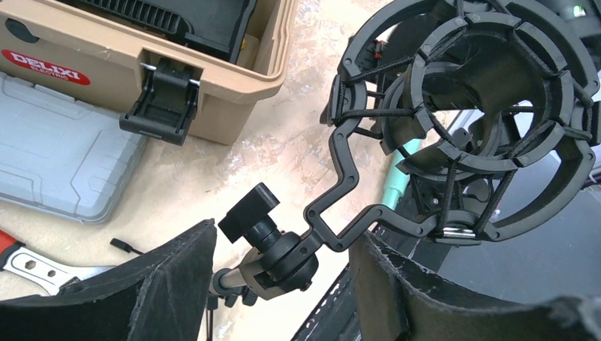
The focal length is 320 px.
How much farther point (291, 86) is than point (524, 224) from the camera: 408 millimetres.
The camera depth at the grey box at (44, 164) is 315 millimetres.
Behind point (582, 312), at a greater camera distance, sits point (286, 301), by 365 millimetres.
Point (581, 116) sits 116 millimetres from the camera.
As the crow flies, point (291, 86) to the grey box at (44, 164) is 340 millimetres.
Looking through the camera, point (127, 184) is about 381 millimetres away.
Point (292, 282) has a depth from the camera of 104 millimetres.
